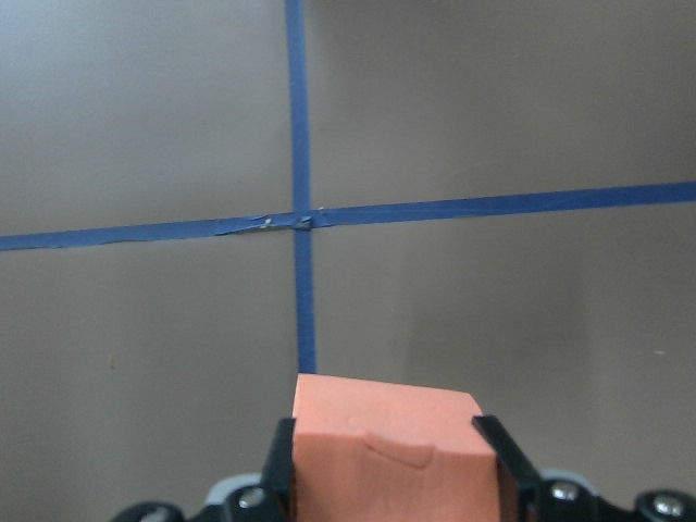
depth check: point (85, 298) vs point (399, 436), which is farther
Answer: Point (85, 298)
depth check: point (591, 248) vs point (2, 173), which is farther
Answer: Point (2, 173)
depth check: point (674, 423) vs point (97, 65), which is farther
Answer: Point (97, 65)
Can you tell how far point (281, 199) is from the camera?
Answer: 27.7 centimeters
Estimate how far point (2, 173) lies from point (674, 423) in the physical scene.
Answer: 39.4 centimeters
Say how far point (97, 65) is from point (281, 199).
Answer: 14.3 centimeters
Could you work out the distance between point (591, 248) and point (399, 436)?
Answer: 16.5 centimeters
